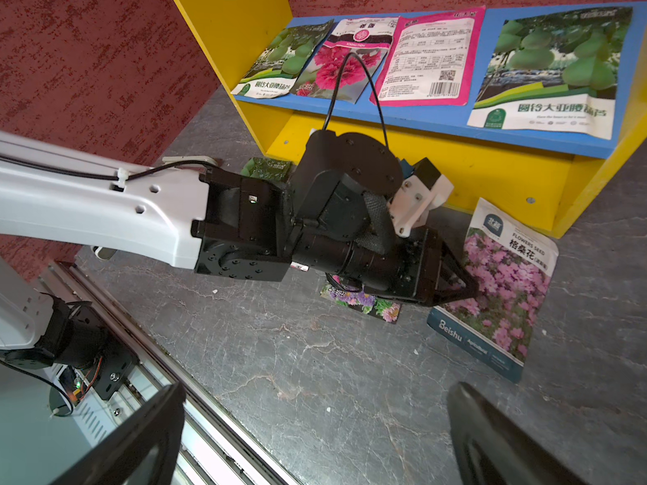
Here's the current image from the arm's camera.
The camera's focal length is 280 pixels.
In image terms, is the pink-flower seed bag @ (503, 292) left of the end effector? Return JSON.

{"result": false}

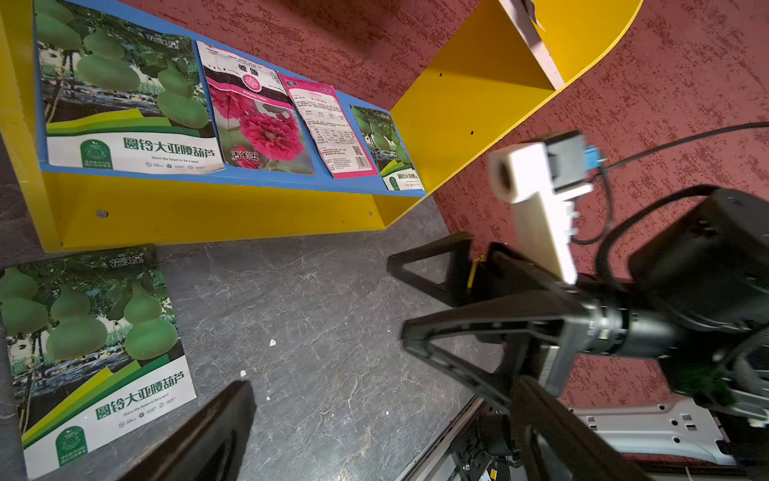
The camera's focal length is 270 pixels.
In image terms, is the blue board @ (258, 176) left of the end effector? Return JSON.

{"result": true}

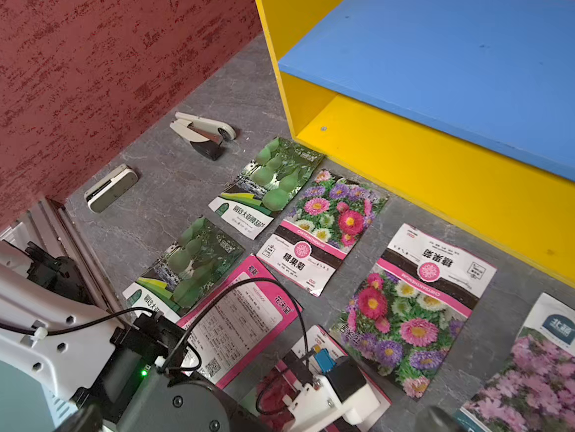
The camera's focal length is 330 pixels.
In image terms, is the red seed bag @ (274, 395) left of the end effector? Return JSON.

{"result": false}

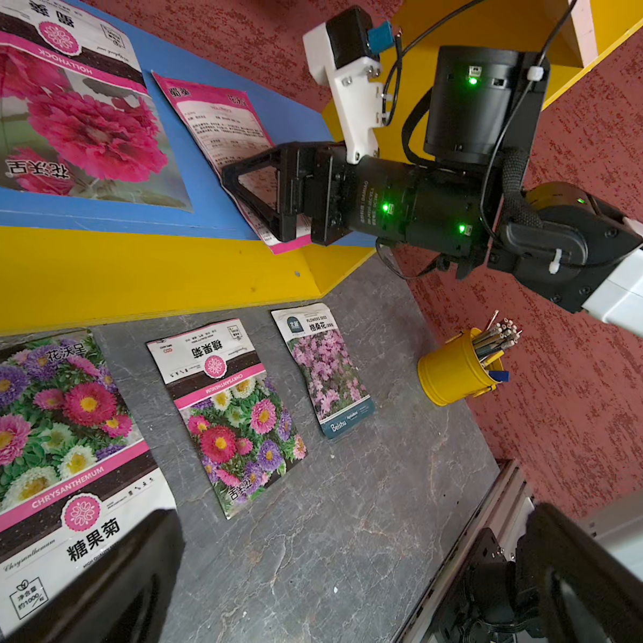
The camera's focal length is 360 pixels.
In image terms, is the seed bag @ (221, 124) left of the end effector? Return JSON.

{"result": true}

